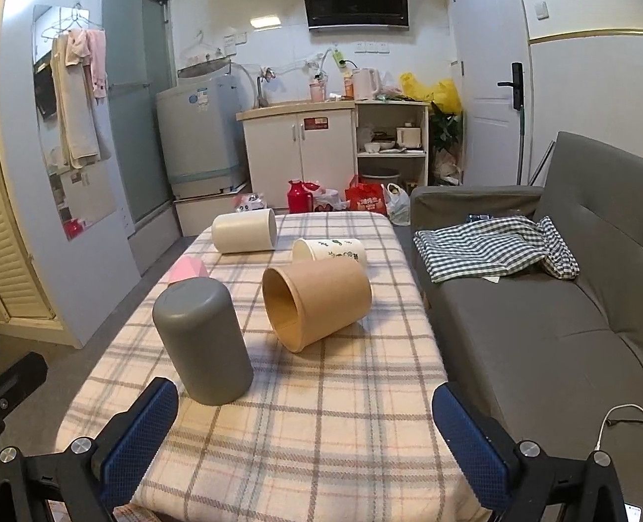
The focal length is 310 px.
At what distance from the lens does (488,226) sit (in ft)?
2.980

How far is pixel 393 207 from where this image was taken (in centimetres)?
188.7

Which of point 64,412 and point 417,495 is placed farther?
point 64,412

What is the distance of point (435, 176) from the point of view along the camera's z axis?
210.8 centimetres

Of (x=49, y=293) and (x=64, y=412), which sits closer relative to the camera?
(x=64, y=412)

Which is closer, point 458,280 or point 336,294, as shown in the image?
point 336,294

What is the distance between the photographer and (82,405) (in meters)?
0.226

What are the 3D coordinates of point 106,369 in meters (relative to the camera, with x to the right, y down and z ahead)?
(-0.252, 0.121, 0.278)

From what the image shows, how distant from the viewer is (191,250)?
0.548 m

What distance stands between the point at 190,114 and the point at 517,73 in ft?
6.058

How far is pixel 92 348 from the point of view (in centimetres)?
102.5

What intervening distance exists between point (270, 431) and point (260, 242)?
329 millimetres

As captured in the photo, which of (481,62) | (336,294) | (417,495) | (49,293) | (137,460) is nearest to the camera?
(137,460)

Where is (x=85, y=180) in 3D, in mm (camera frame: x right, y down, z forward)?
(-1102, -418, 1094)

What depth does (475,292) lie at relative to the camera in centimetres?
70.7

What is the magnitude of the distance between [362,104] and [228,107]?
0.884 metres

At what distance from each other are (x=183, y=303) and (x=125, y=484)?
17.3 centimetres

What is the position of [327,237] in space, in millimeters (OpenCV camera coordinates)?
(11, -42, 553)

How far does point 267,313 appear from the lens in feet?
1.197

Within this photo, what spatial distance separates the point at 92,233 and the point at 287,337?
136.0cm

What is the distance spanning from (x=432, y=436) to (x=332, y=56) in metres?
2.368

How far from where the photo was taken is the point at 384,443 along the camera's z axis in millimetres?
202

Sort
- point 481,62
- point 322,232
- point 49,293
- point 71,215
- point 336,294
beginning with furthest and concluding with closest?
point 481,62 > point 71,215 > point 49,293 > point 322,232 > point 336,294
